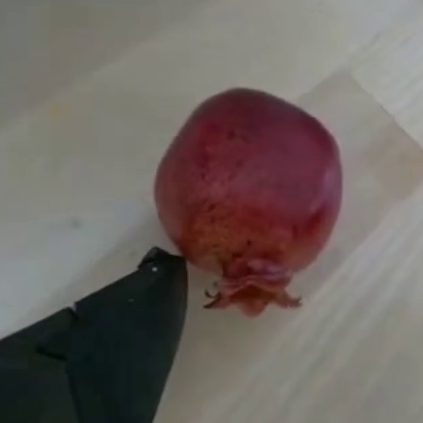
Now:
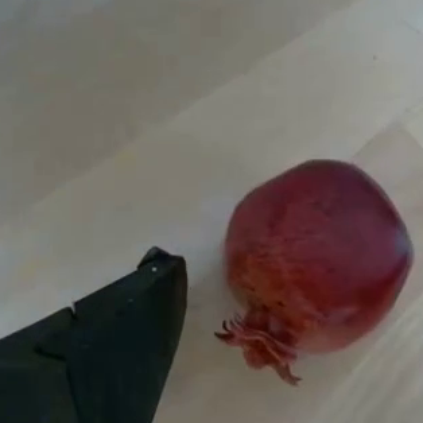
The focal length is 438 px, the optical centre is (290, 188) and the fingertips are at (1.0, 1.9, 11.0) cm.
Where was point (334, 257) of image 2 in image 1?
[264, 188]
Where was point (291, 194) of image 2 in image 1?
[217, 129]
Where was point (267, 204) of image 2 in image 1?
[193, 144]
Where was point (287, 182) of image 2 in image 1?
[209, 115]
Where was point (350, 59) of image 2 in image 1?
[295, 6]
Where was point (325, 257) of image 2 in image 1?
[261, 188]
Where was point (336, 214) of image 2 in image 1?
[266, 146]
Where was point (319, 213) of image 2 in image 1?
[249, 145]
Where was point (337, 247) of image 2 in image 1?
[267, 178]
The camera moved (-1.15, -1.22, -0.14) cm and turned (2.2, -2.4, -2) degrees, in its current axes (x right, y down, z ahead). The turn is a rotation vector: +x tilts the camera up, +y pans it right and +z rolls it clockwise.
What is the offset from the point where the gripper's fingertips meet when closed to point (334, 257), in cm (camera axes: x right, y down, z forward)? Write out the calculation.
In image 1: (264, 188)
Lens distortion: small
With the camera's turn undone = (264, 188) rotated by (-2.2, 2.4, 2) degrees = (282, 204)
Shift in y = 204 - 257 = -53 px
Pixels from centre = 204 - 188 = 16 px
Depth = (focal length * move down - pixels from centre * move ahead) / shift = (438 * (-1.22) - 16 * (-0.14)) / (-53) = (-534.36 - (-2.24)) / (-53) = -532.12 / (-53) = 10.0 cm
Right of the camera = (x - centre x) * depth / focal length = (334 - 290) * 10.0 / 438 = 1.0 cm
Down from the camera = (y - centre y) * depth / focal length = (257 - 188) * 10.0 / 438 = 1.6 cm
From the fingertips = (right, down, depth) - fingertips = (1.0, 1.6, 10.0) - (1.0, 1.9, 11.0) = (0.0, -0.3, -1.0) cm
Between the fingers? yes
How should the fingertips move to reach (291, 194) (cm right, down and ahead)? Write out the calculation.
In image 1: (217, 129)
Lens distortion: small
With the camera's turn undone = (217, 129) rotated by (-2.2, 2.4, 2) degrees = (238, 144)
Shift in x = 238 - 291 = -53 px
Pixels from centre = 238 - 290 = -52 px
Depth = (focal length * move right - pixels from centre * move ahead) / shift = (438 * (-1.15) - (-52) * (-0.14)) / (-53) = (-503.7 - 7.28) / (-53) = -510.98 / (-53) = 9.6 cm
Right of the camera = (x - centre x) * depth / focal length = (291 - 290) * 9.6 / 438 = 0.0 cm
Down from the camera = (y - centre y) * depth / focal length = (194 - 188) * 9.6 / 438 = 0.1 cm
From the fingertips = (right, down, depth) - fingertips = (0.0, 0.1, 9.6) - (1.0, 1.9, 11.0) = (-1.0, -1.8, -1.4) cm
Between the fingers? no
